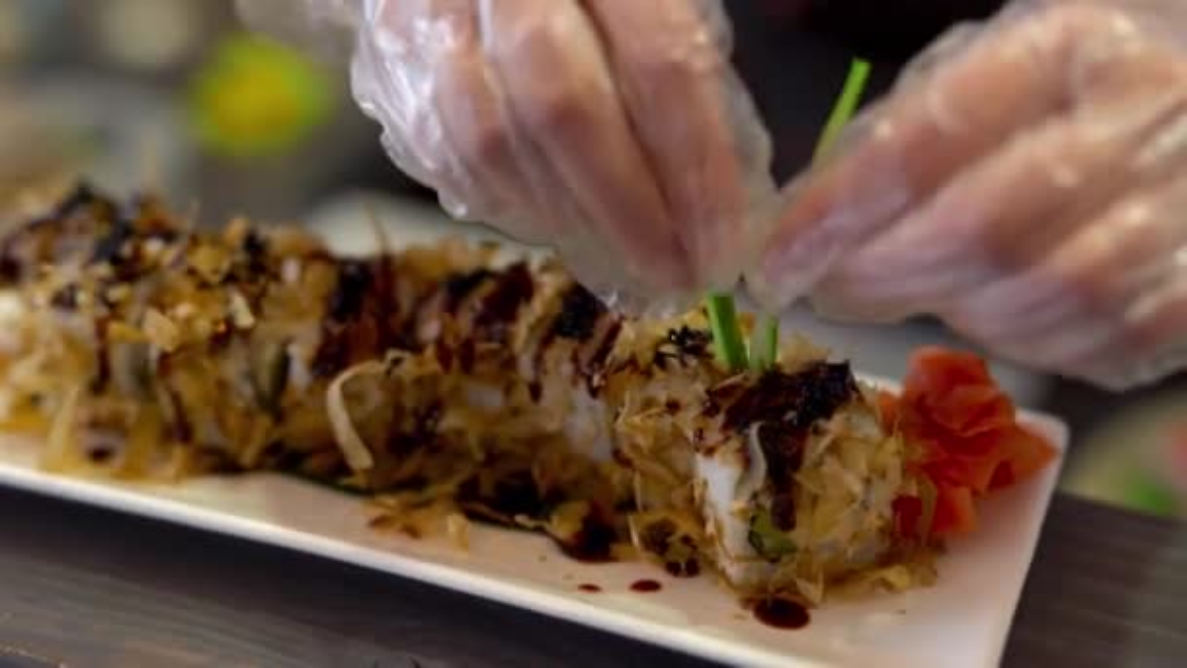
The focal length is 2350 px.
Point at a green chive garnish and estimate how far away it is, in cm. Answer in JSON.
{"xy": [768, 321], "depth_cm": 51.8}
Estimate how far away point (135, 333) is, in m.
0.579
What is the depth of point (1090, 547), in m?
0.565
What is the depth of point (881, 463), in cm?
52.0
